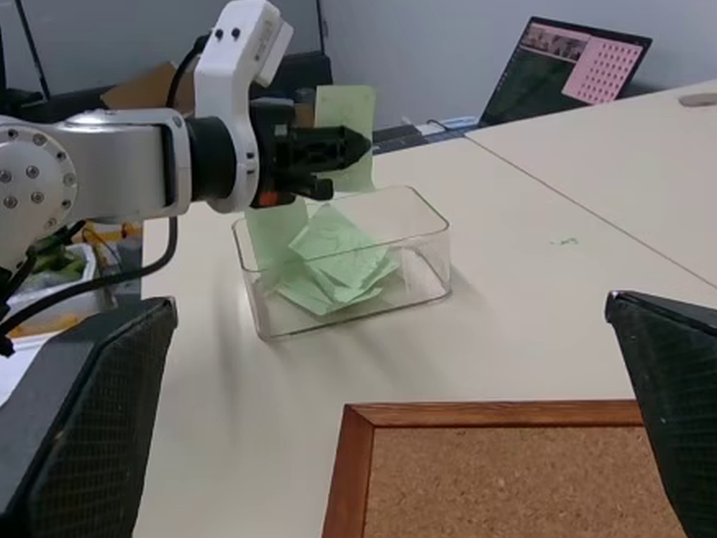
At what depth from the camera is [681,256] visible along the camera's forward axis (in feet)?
1.57

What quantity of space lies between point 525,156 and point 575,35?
1.457ft

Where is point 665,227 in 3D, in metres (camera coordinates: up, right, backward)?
(0.034, 0.246, -0.523)

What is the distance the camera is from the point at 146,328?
0.09 m

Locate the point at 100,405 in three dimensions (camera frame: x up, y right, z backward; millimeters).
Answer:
(-15, -28, -70)

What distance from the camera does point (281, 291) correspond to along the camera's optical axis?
0.49 meters

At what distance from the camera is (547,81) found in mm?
1078

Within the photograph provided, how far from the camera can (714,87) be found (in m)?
0.81

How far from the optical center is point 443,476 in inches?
12.11

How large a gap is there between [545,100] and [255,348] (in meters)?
0.81

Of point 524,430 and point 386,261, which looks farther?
point 386,261

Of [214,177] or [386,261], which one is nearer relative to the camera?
[214,177]

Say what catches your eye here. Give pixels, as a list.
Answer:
- clear box (345, 264)

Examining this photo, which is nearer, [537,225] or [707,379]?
[707,379]

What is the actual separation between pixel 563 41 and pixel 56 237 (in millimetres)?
954

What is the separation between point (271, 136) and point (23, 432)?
34.1 cm

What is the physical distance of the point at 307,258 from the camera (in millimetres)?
506

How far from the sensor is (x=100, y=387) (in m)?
0.07
